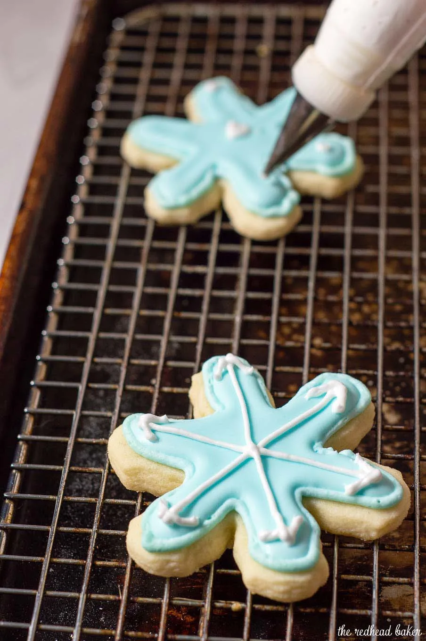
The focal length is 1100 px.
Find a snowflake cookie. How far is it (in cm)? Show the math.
Position in the image: (257, 479)
Opposite edges: (124, 482), (400, 474)
Size in pixels = √((400 − 124)² + (482 − 474)²) = 276 px
Physical size ≈ 7.9 cm
Depth = focal length × physical size / size in pixels = 1100 × 7.9 / 276 = 31.5 cm
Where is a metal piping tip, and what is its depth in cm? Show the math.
Position in the image: (298, 131)
Opposite edges: (265, 172), (315, 109)
Size in pixels = √((315 − 265)² + (172 − 109)²) = 80 px
Physical size ≈ 2.7 cm
Depth = focal length × physical size / size in pixels = 1100 × 2.7 / 80 = 37.1 cm
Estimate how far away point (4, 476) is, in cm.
33.9
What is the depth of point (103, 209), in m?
0.412
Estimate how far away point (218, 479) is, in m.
0.312
